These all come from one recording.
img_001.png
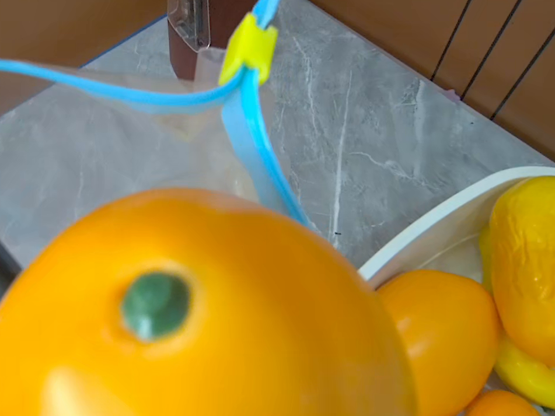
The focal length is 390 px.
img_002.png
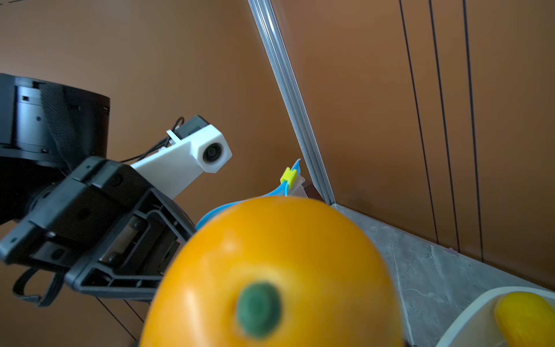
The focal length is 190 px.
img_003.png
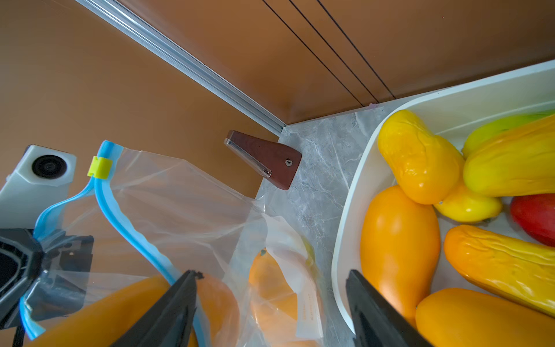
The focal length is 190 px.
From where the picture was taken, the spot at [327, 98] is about 49.4 cm away.
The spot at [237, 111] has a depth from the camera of 68.1 cm.
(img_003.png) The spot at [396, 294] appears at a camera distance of 21.3 cm.
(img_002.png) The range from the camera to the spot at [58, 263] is 11.1 cm.
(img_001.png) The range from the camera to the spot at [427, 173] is 43.1 cm.
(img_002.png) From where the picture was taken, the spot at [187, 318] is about 5.4 cm away.
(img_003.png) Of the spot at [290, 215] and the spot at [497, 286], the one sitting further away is the spot at [290, 215].
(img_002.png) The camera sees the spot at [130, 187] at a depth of 12.8 cm.
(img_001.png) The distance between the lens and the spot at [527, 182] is 32.0 cm.
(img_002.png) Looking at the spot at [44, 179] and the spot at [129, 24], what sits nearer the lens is the spot at [44, 179].
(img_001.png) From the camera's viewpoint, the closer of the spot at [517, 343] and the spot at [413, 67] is the spot at [517, 343].
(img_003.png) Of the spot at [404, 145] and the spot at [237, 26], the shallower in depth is the spot at [404, 145].
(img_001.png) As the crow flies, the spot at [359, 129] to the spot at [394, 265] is 17.9 cm.
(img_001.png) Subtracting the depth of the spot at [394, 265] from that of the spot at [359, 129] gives 13.5 cm.
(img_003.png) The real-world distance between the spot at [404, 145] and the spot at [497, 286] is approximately 13.5 cm.
